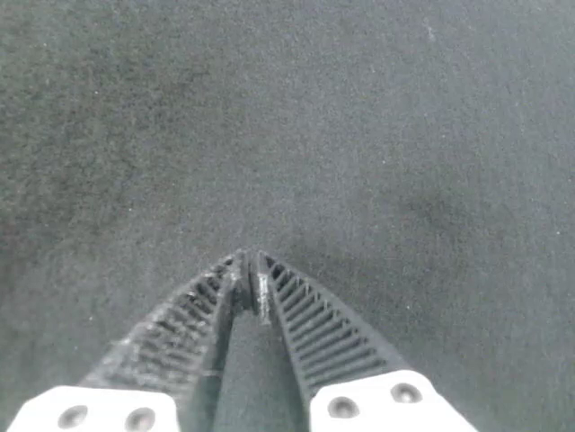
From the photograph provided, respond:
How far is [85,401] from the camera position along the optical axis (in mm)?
73

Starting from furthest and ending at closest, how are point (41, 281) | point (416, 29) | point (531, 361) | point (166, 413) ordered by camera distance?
point (416, 29), point (531, 361), point (41, 281), point (166, 413)

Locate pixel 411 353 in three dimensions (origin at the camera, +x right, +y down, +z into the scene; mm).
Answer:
(51, 59, 177)

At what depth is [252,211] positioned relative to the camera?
17.7 cm

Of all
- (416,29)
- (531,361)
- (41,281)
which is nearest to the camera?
(41,281)

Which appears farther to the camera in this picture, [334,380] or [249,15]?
[249,15]

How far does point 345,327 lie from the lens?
97mm

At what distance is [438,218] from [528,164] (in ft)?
0.224

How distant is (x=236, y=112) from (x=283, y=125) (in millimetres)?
23

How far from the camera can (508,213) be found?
0.689ft

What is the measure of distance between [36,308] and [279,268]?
9.2 centimetres

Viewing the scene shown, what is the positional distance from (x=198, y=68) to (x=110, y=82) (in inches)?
1.54

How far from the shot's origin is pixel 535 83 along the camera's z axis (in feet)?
0.793

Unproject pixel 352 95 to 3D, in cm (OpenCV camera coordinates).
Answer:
(3.0, -6.2, 20.8)

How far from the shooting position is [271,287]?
11.8cm

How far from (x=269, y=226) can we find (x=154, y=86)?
8.2 cm

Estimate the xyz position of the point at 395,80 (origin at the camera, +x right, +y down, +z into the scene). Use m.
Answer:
(0.054, -0.073, 0.217)

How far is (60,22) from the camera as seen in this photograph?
18.2 centimetres

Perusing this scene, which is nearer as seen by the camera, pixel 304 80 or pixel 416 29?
pixel 304 80

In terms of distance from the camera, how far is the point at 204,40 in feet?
0.644

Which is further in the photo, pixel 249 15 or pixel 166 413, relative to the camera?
pixel 249 15

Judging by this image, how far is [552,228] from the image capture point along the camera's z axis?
214 millimetres
